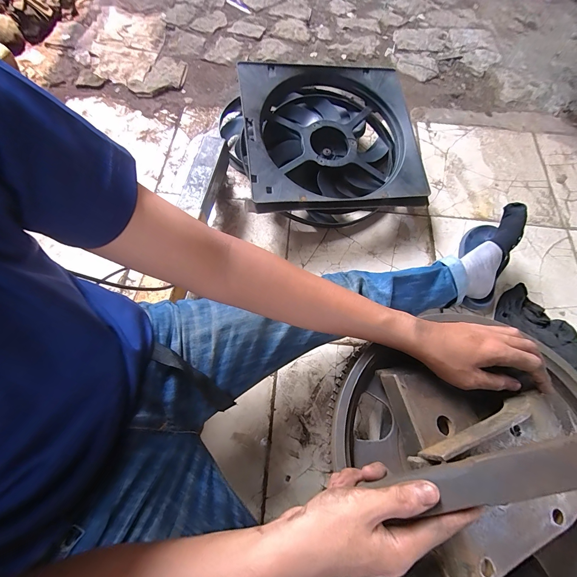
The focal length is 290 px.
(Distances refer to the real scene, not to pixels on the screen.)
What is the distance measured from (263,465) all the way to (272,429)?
0.068 meters

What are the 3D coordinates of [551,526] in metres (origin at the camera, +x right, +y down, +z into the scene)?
(0.237, 0.214, 0.265)

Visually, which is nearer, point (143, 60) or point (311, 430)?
point (311, 430)

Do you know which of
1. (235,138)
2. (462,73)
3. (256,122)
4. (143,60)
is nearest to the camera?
(256,122)

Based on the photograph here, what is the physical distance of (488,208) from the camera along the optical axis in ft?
2.897

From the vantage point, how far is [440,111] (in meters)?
1.050

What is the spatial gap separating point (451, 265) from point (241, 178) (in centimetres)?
62.5

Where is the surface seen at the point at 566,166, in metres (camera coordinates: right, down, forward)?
(0.898, -0.394, 0.954)

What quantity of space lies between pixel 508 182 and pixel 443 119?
32.5 cm

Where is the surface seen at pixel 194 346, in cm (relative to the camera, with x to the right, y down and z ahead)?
(-13.8, 8.5, 43.2)

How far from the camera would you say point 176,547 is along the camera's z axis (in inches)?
9.33

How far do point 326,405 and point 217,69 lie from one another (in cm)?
120.3

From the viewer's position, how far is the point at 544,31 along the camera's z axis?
1264mm

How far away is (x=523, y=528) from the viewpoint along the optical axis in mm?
260

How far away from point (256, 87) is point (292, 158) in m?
0.198

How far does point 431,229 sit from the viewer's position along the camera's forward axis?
857 millimetres

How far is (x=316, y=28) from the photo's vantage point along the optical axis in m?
1.209

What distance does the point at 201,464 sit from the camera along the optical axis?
1.346ft

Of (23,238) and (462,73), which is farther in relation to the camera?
(462,73)

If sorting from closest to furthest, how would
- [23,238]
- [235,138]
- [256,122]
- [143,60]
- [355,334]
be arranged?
[23,238] < [355,334] < [256,122] < [235,138] < [143,60]

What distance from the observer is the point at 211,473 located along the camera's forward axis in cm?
41.4

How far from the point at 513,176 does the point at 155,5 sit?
1.490 m

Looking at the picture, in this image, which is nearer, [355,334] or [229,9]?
[355,334]
